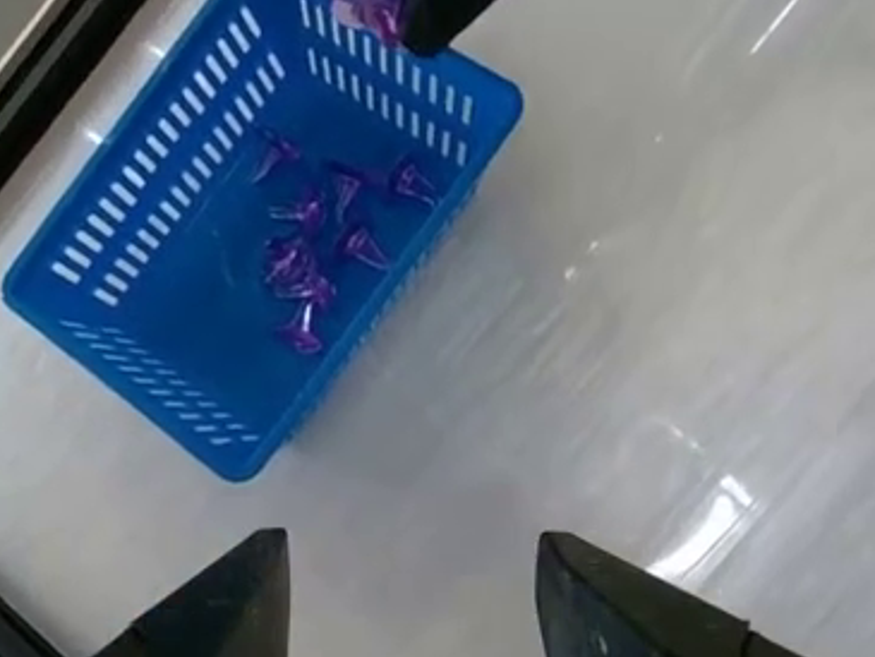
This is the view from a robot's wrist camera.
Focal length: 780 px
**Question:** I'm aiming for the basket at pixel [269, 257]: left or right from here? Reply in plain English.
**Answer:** left

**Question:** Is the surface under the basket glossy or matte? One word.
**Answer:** Glossy

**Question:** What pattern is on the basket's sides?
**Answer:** Rows of narrow slots

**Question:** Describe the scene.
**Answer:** A blue plastic basket holding several small, translucent purple objects sits on a shiny, pale surface. Two dark gripper fingers reach in from the bottom edge. At the top, another dark tip is next to something pink and purple over the basket's edge.

